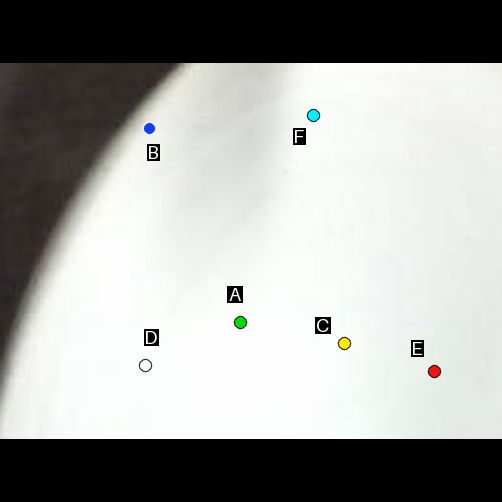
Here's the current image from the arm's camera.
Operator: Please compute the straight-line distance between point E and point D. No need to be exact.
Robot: Close to 4 inches.
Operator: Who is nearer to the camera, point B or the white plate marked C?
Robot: Looks like point B.
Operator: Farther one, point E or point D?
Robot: Point E is deeper.
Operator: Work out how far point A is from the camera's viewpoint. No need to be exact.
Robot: Maybe 7 inches.
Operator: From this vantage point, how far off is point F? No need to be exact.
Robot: The camera is 7 inches from point F.
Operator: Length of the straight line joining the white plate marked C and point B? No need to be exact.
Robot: 4 inches
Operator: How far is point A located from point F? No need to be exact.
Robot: Approximately 2 inches.
